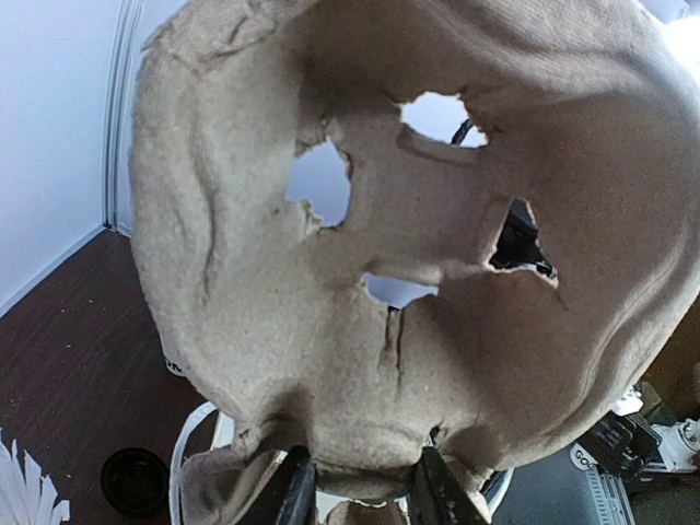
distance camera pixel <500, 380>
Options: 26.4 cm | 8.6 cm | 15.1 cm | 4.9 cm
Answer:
8.6 cm
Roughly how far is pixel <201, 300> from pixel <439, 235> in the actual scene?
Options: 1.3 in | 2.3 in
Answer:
2.3 in
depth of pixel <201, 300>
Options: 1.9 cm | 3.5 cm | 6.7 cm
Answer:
6.7 cm
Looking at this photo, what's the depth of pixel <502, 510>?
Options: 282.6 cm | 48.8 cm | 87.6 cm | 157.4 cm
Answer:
48.8 cm
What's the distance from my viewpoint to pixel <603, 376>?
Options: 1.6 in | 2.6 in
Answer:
2.6 in
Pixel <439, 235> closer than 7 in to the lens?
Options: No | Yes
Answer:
Yes
